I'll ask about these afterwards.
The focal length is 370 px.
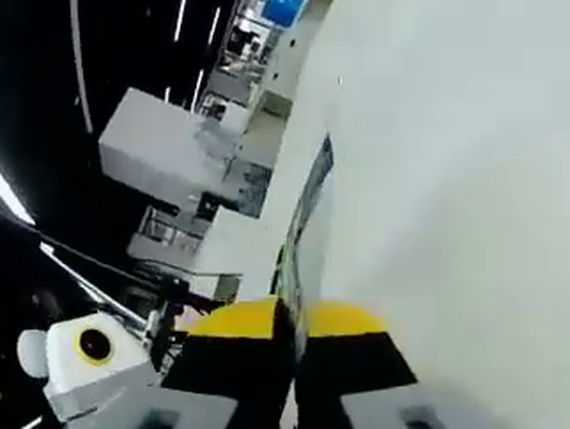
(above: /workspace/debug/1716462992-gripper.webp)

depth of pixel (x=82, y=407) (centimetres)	19
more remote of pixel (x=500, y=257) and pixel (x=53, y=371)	pixel (x=53, y=371)
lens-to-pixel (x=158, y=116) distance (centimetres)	423
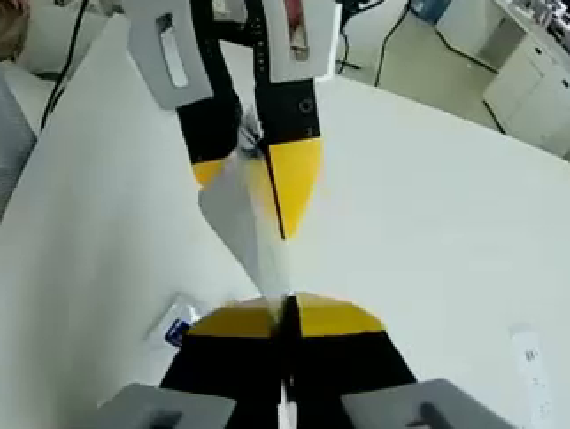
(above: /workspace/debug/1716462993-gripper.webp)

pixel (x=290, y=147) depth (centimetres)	14
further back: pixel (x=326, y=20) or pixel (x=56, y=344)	pixel (x=56, y=344)
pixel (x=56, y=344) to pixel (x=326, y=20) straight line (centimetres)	28
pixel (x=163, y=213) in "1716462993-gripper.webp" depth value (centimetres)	33
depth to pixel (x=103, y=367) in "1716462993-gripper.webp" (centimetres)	24
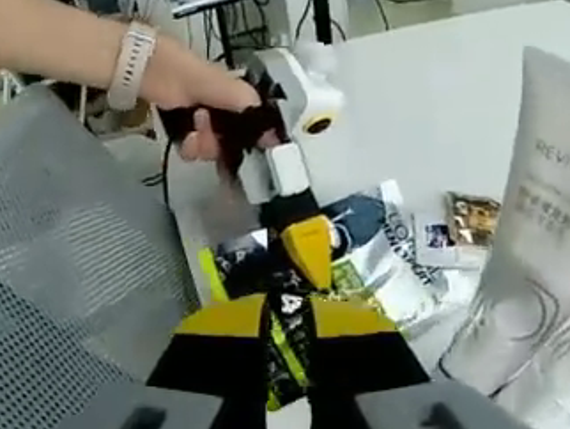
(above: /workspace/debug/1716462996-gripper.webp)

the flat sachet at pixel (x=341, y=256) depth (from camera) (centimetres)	26
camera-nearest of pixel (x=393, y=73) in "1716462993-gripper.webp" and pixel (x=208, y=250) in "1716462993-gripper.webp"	pixel (x=208, y=250) in "1716462993-gripper.webp"
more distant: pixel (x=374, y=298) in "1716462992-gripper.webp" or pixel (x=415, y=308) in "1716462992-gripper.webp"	pixel (x=374, y=298) in "1716462992-gripper.webp"
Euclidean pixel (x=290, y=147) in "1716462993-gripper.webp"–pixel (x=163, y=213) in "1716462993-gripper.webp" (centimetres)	22
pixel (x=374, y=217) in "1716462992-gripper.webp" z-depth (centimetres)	27
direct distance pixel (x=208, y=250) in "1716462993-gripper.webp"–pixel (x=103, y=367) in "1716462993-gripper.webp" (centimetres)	14
